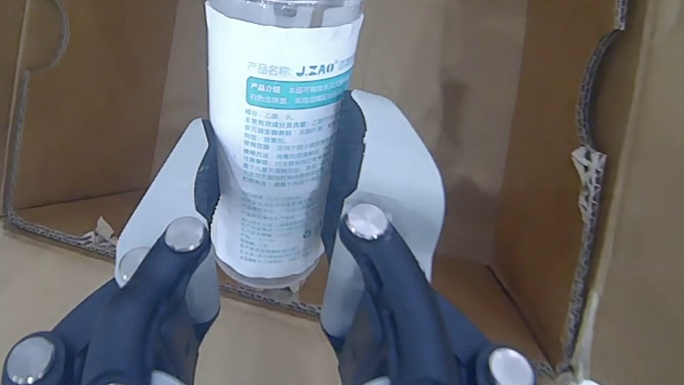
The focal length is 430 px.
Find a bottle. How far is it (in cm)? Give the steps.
Pixel: (285, 13)
Edges: (206, 6), (362, 6)
Apparent size = 362 - 206 = 156 px
Actual size ≈ 3.8 cm
Distance = focal length * actual size / apparent size = 430 * 3.8 / 156 = 10.5 cm
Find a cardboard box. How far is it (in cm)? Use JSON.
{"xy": [614, 23], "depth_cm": 16.4}
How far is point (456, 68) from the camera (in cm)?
32.0
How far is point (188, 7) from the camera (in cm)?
38.8
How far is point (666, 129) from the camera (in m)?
0.146
